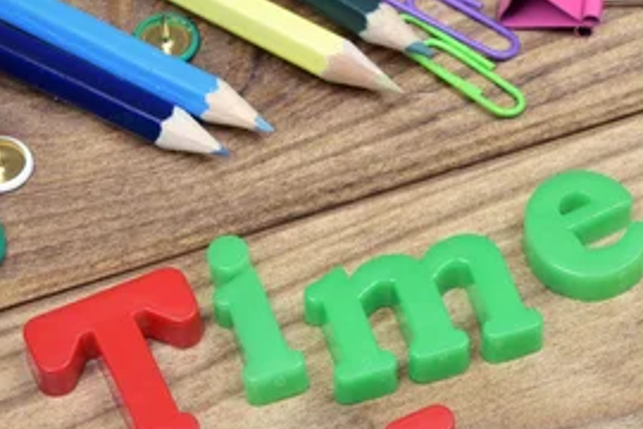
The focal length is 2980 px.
Tell me the width of the green paper clip at pixel (467, 63) in the real world. Measure in millimeters.
7 mm
length the green paper clip at pixel (467, 63) please
Measure in millimeters.
25 mm
